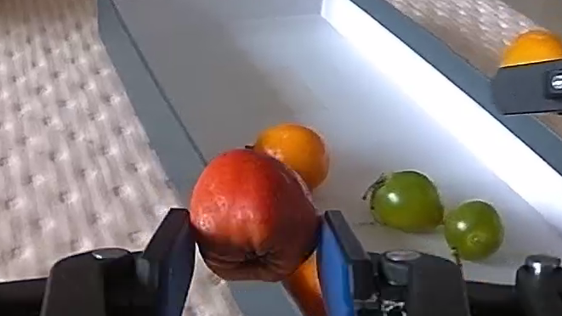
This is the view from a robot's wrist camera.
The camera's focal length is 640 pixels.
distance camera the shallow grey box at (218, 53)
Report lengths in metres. 0.394 metres.
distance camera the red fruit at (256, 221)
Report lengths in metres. 0.139 metres.
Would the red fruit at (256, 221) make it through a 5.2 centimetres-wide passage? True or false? True.
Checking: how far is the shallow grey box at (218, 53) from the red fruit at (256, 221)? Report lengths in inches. 10.3 inches.
